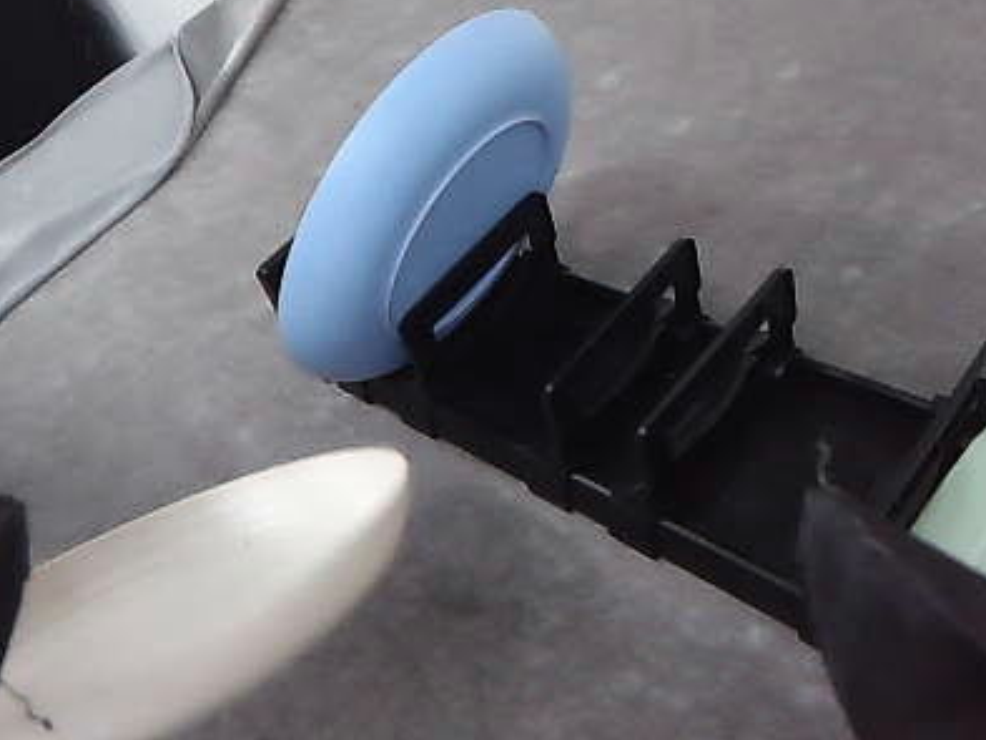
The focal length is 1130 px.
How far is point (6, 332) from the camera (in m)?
0.756
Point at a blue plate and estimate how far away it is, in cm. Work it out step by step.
Pixel: (462, 134)
Edge pixels: (288, 355), (551, 35)
Size in pixels = sqrt((551 - 288)**2 + (355 - 35)**2) = 414 px
Physical size ~ 18.6 cm
Depth = focal length * physical size / size in pixels = 1130 * 18.6 / 414 = 50.8 cm
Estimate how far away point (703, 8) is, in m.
0.789
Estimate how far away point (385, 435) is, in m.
0.579
